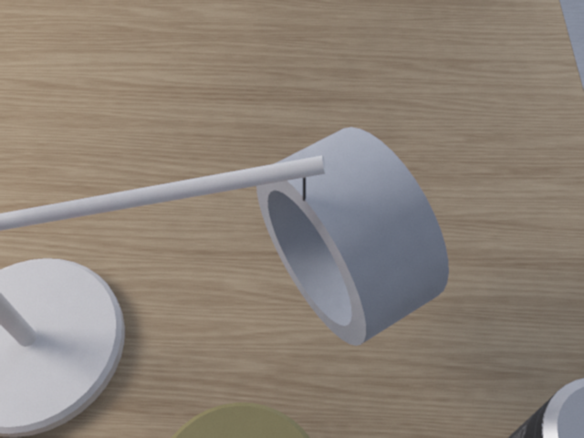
[request] Which is nearer in depth, the point at (284, 294) or the point at (400, 251)?
A: the point at (400, 251)
B: the point at (284, 294)
[reply] A
[request] How much distance separates the camera from the point at (336, 305)?
A: 183 mm
B: 345 mm
[reply] B
[request] Give me the range from the camera to the point at (340, 230).
A: 139 mm
B: 276 mm
[reply] B
